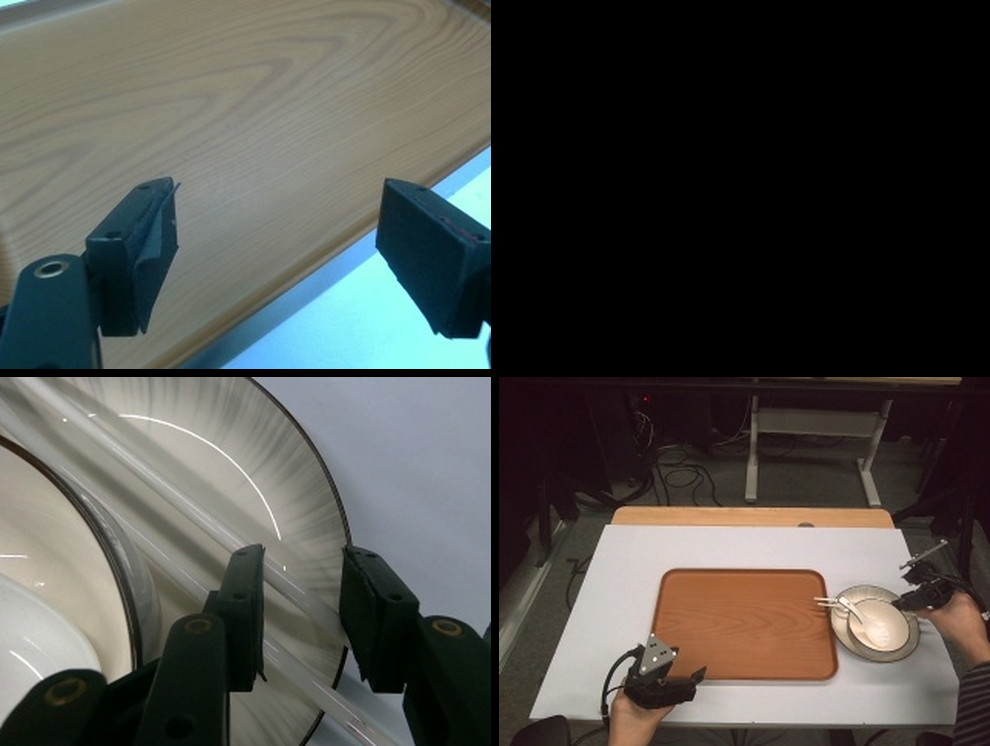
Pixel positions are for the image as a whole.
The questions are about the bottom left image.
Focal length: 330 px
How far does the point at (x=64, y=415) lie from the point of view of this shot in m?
about 0.137 m
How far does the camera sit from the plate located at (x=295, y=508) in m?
about 0.127 m
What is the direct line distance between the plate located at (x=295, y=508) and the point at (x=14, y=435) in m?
about 0.112 m
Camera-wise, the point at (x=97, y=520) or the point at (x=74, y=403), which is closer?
the point at (x=97, y=520)
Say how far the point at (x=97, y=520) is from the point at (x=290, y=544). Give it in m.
about 0.074 m
